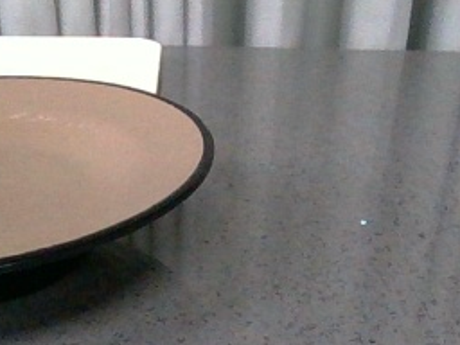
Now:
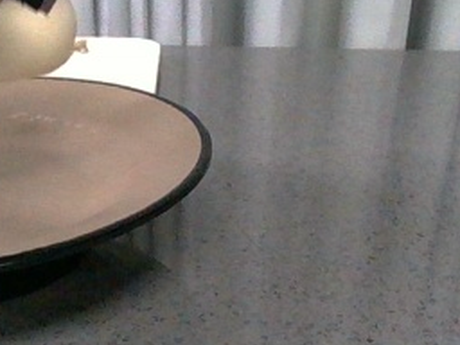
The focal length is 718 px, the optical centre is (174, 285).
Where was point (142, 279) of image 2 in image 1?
[144, 280]
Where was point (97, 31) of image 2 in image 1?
[98, 31]
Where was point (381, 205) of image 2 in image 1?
[383, 206]
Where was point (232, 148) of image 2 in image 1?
[234, 148]
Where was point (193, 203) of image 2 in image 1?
[194, 204]
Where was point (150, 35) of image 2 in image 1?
[150, 35]
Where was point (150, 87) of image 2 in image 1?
[151, 87]
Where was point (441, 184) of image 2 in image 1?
[442, 185]
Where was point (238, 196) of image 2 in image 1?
[239, 197]
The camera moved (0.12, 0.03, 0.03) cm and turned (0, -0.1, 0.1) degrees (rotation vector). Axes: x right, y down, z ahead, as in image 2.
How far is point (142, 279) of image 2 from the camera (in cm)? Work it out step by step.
Same point in image 1: (144, 280)
Lens distortion: small
Corrected for the turn = (144, 280) rotated by (0, 0.1, -0.1) degrees = (145, 280)
Disparity in x = 145 - 142 = 3 px, too small to triangulate
Depth: about 31.0 cm
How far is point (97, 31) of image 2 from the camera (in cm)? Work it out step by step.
Same point in image 1: (98, 31)
Lens distortion: small
Corrected for the turn = (98, 31) rotated by (0, 0.1, -0.1) degrees = (99, 31)
Disparity in x = 99 - 97 = 2 px, too small to triangulate
Depth: about 70.5 cm
